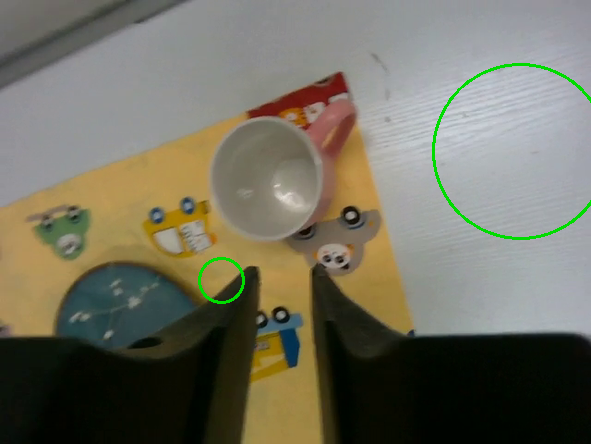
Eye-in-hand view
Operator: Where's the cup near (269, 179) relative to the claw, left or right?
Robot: left
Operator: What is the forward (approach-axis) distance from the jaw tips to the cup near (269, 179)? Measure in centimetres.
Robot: approx. 15.4 centimetres
